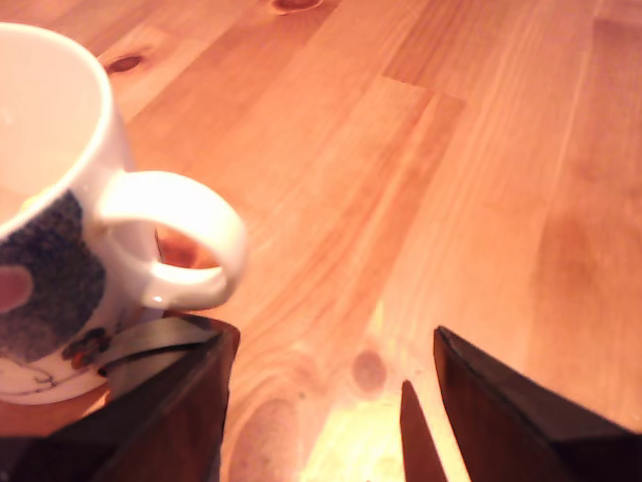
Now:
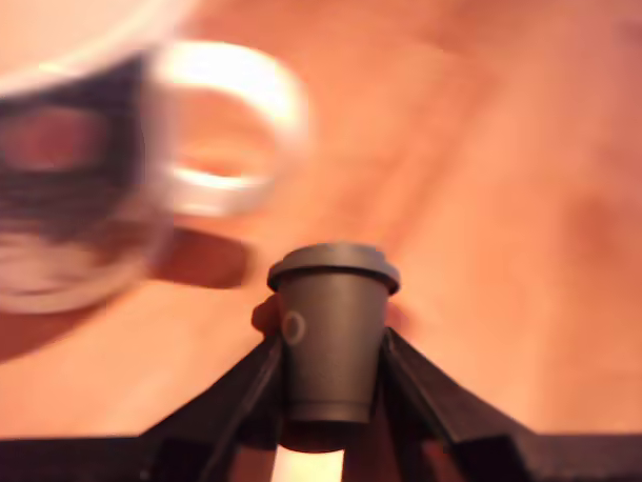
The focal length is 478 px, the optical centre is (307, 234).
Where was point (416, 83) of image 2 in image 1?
[383, 122]
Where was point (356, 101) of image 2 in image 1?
[326, 150]
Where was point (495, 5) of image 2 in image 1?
[457, 26]
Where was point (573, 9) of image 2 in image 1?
[537, 16]
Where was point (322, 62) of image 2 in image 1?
[292, 115]
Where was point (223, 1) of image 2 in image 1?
[196, 68]
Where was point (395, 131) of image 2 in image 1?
[364, 174]
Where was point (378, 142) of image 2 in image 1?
[349, 188]
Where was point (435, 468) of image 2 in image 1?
on the gripper
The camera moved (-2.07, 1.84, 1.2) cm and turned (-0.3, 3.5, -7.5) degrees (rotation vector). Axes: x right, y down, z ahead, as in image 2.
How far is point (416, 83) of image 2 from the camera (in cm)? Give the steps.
Match in image 1: (383, 122)
Lens distortion: small
With the camera's turn undone = (383, 122) rotated by (0.3, -3.5, 7.5) degrees = (367, 129)
Shift in x = 367 - 416 = -49 px
Pixels from centre = 367 - 307 = 60 px
Depth = (focal length · move right - pixels from centre · move ahead) / shift = (478 · (-2.07) - 60 · 1.2) / (-49) = (-989.46 - 72) / (-49) = -1061.46 / (-49) = 21.7 cm
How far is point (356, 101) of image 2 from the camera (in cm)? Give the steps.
Match in image 1: (326, 150)
Lens distortion: small
With the camera's turn undone = (326, 150) rotated by (0.3, -3.5, 7.5) degrees = (308, 149)
Shift in x = 308 - 356 = -48 px
Pixels from centre = 308 - 307 = 1 px
Depth = (focal length · move right - pixels from centre · move ahead) / shift = (478 · (-2.07) - 1 · 1.2) / (-48) = (-989.46 - 1.2) / (-48) = -990.66 / (-48) = 20.6 cm
